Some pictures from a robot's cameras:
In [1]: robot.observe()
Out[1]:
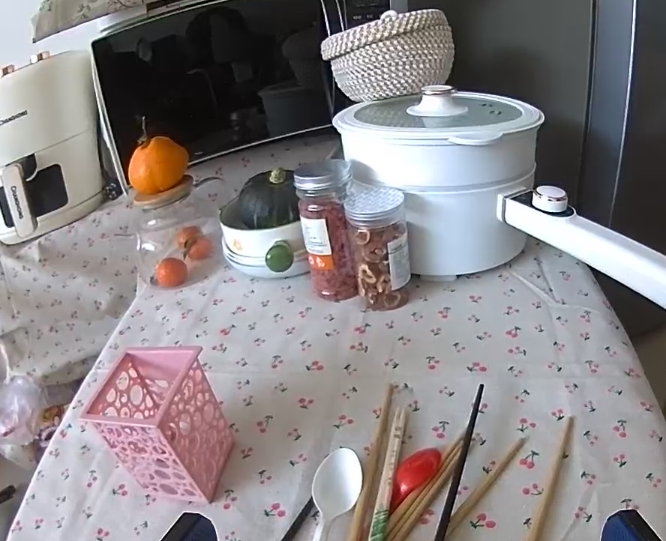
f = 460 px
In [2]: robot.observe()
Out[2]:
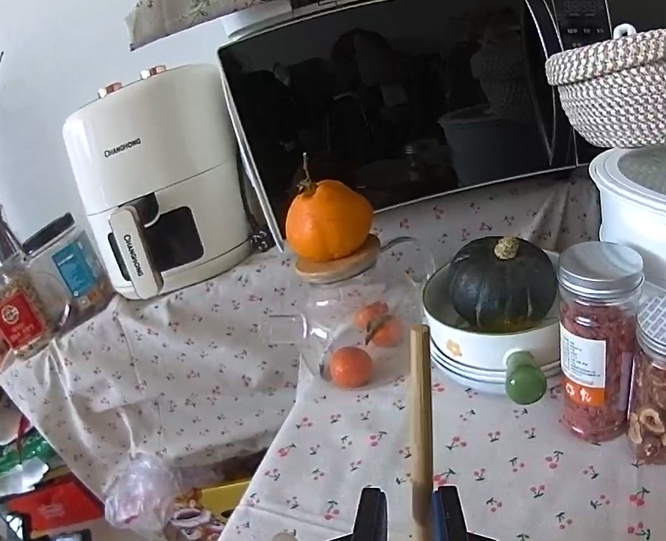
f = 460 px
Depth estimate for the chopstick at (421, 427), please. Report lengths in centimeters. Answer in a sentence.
The estimated depth of the chopstick at (421, 427) from the camera is 12.3cm.

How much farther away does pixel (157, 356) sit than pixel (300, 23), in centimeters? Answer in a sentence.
Pixel (157, 356) is more remote from the camera than pixel (300, 23) by 17.3cm.

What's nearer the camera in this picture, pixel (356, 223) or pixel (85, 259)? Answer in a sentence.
Checking pixel (356, 223) against pixel (85, 259), the one with less depth is pixel (356, 223).

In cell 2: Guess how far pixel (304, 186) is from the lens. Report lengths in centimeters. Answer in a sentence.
Pixel (304, 186) sits 41.8cm from the camera.

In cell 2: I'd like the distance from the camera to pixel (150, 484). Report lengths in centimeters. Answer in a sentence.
Pixel (150, 484) sits 57.2cm from the camera.

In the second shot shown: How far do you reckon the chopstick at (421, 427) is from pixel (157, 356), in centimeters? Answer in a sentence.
The real-world distance between the chopstick at (421, 427) and pixel (157, 356) is approximately 56.7cm.

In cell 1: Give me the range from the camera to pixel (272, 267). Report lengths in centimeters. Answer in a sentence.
Measured from the camera, pixel (272, 267) is 49.8cm away.

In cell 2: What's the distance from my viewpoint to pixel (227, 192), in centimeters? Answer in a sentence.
Along the camera's viewing axis, pixel (227, 192) is 60.6cm out.

